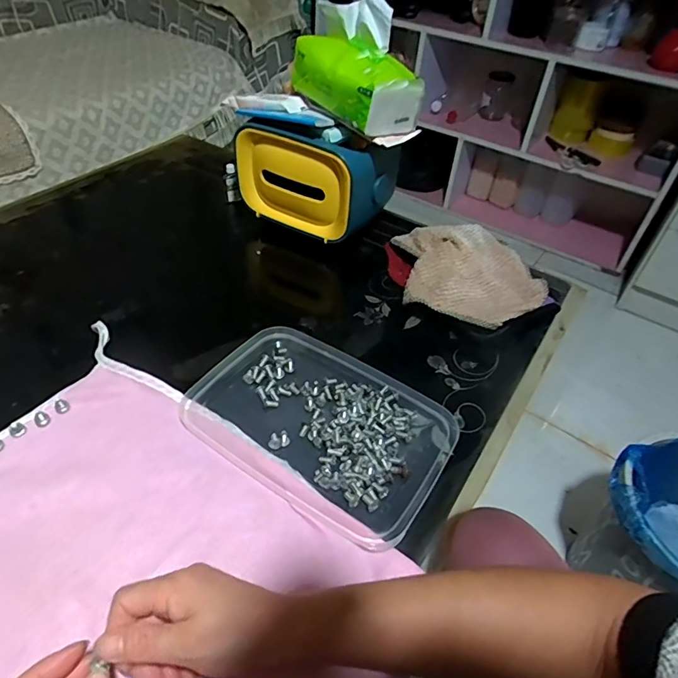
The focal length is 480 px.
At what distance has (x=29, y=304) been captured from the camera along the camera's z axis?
567 mm

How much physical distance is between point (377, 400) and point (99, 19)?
2.210 meters

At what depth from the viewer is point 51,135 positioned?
119.6cm

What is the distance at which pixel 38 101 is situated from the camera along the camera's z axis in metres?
1.220

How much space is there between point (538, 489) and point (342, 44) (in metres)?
1.011

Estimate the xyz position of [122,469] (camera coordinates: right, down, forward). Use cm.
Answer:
(-18.6, 11.2, 41.2)

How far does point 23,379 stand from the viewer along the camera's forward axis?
0.480 metres

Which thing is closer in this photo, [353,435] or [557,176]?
[353,435]

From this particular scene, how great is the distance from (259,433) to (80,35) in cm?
195.7

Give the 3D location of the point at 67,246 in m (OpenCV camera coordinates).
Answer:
(-0.369, -0.126, 0.649)

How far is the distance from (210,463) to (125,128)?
1281 millimetres

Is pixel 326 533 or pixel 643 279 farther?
pixel 643 279

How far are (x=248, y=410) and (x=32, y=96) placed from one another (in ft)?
4.164

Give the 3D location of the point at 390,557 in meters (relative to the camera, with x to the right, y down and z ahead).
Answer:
(0.040, 0.170, 0.373)

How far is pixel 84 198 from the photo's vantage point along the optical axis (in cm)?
74.7

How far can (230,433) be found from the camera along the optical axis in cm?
44.5

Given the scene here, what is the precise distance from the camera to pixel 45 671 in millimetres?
265

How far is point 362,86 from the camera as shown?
1.764 ft

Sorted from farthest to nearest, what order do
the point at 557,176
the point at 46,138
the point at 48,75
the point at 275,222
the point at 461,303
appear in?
the point at 557,176, the point at 48,75, the point at 46,138, the point at 275,222, the point at 461,303

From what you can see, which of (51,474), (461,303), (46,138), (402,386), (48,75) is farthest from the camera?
(48,75)

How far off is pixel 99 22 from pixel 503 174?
176.3 cm

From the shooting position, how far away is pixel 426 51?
2.401 meters

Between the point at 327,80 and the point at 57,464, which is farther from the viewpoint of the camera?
the point at 327,80
